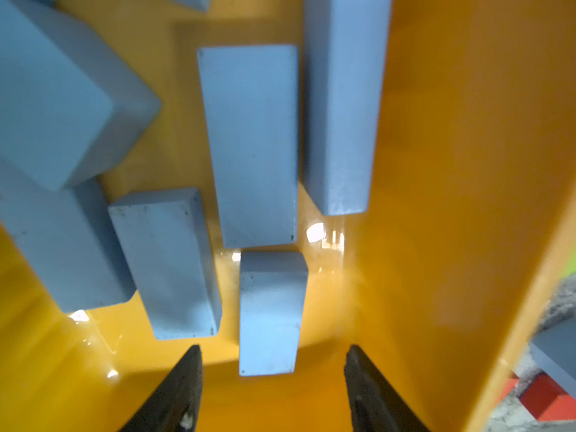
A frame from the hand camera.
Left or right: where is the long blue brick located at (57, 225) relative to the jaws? left
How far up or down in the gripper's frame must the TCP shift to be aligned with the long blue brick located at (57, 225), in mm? 50 up
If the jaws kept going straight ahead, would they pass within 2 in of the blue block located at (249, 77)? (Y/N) N
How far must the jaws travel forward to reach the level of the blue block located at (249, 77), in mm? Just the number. 14
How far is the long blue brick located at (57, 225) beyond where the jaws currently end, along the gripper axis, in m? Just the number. 0.009
